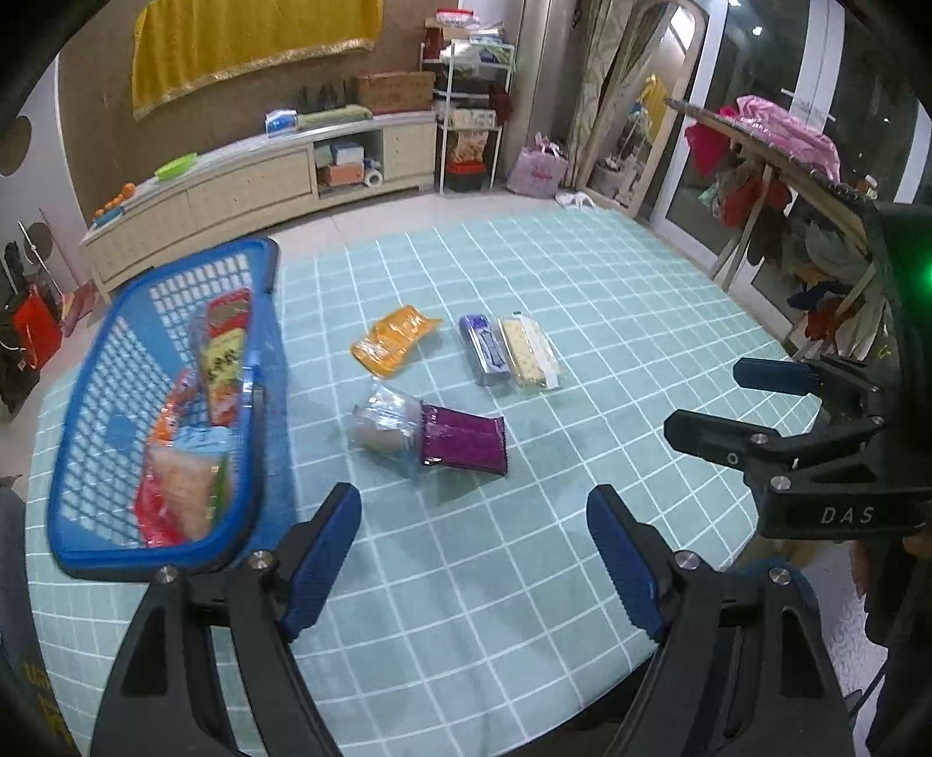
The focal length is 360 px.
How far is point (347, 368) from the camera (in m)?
0.324
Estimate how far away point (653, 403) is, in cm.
33.5
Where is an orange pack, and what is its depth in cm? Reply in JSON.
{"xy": [394, 341], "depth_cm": 34.0}
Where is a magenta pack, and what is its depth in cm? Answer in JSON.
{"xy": [463, 440], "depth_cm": 26.8}
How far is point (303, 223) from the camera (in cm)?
131.2
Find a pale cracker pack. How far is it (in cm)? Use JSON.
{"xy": [530, 353], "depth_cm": 33.7}
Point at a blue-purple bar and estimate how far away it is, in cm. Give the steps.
Pixel: (484, 350)
Endpoints: (466, 354), (501, 344)
Apparent span = √((501 - 466)² + (354 - 344)²) = 36 px
True span ≈ 3.4 cm
Distance from the camera = focal length · true span / apparent span = 360 · 3.4 / 36 = 34.0 cm
